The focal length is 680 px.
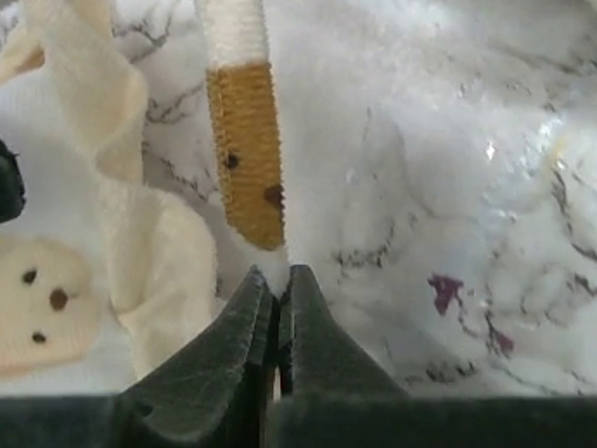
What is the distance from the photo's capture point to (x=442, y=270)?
0.162 metres

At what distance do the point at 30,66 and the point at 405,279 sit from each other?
0.114 m

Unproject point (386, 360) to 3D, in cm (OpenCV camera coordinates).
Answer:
(2.2, 3.3, 16.7)

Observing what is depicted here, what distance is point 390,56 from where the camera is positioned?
0.175 metres

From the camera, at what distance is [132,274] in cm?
16.1

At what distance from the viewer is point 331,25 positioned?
185 millimetres

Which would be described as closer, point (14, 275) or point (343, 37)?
point (14, 275)

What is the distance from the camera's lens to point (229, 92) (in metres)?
0.112

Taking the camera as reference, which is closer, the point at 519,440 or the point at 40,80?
the point at 519,440

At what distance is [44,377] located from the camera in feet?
0.524

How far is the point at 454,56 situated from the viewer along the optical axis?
16.6 centimetres

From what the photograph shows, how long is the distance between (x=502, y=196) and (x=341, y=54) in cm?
5.9

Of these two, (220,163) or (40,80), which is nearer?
(220,163)

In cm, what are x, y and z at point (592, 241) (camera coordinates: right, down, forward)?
(6.4, 0.4, 14.6)

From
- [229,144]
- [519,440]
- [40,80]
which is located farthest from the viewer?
[40,80]

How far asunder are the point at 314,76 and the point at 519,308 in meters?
0.082

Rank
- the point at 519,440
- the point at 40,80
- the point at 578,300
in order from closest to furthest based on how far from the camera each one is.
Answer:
the point at 519,440 → the point at 578,300 → the point at 40,80

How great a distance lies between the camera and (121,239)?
0.525 feet

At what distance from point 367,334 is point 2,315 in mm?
87

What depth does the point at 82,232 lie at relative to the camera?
0.165 metres

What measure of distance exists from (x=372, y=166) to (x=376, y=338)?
43 mm

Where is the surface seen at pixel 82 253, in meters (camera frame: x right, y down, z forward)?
(-0.052, 0.007, 0.165)
